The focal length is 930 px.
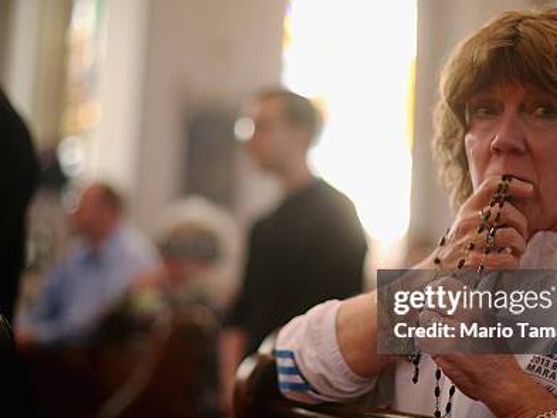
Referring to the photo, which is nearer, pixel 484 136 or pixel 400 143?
pixel 484 136

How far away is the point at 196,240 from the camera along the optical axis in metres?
4.19

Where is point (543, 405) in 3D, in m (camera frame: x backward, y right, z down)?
(-1.13, 0.33, 0.24)

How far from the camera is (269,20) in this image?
8059 millimetres

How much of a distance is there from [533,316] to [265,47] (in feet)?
22.9

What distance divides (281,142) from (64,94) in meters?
5.53

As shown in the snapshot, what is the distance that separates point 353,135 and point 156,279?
2.56m

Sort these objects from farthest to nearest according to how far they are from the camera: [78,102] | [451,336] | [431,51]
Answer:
[78,102]
[431,51]
[451,336]

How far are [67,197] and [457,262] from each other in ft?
21.3

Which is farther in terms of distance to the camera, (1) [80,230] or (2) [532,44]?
(1) [80,230]

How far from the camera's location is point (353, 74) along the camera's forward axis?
7.43 m

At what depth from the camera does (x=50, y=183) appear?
285 inches

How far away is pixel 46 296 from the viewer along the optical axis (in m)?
4.99

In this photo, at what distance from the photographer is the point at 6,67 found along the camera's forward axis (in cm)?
819

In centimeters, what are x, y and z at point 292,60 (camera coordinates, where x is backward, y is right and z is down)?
(-807, 12, -129)

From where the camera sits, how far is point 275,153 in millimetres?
3225

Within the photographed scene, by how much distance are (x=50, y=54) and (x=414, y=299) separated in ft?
24.9

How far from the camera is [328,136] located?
6.66 metres

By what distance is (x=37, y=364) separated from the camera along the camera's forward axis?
4462 millimetres

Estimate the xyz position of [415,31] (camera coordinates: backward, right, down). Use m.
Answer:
(-5.07, 0.75, -0.97)

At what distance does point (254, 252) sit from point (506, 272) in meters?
2.02

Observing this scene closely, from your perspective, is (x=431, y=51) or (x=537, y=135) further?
(x=431, y=51)

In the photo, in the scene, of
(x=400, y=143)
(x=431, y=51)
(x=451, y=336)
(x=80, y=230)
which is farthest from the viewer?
(x=400, y=143)
